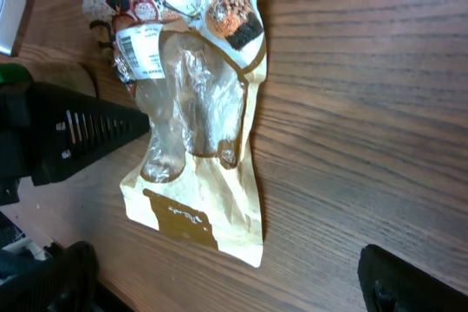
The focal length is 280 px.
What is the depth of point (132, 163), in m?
0.320
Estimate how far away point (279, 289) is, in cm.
24.4
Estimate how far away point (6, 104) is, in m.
0.157
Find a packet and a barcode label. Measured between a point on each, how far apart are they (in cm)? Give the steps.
Packet: at (181, 46), depth ~ 20.1 cm
Barcode label: at (137, 39), depth ~ 21.2 cm
Gap across the image ~ 3.7 cm
Depth gap = 21.2 - 20.1 = 1.1 cm
Distance = sqrt(gap across the image**2 + depth gap**2) = sqrt(3.7**2 + 1.1**2) = 3.9 cm
